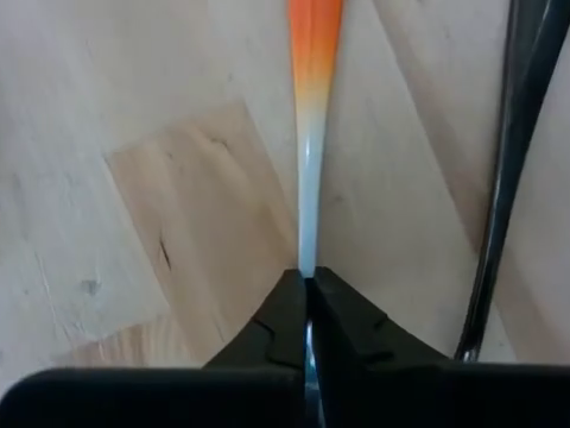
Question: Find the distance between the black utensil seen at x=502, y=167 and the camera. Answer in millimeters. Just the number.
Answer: 103

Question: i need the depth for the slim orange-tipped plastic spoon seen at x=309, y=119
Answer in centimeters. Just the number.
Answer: 10.0

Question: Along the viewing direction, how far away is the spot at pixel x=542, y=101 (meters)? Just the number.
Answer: 0.102

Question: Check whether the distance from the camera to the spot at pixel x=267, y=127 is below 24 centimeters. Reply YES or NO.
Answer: YES.

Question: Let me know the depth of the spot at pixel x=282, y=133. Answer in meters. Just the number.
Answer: 0.102

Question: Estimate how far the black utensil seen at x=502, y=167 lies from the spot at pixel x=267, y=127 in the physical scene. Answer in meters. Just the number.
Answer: 0.063

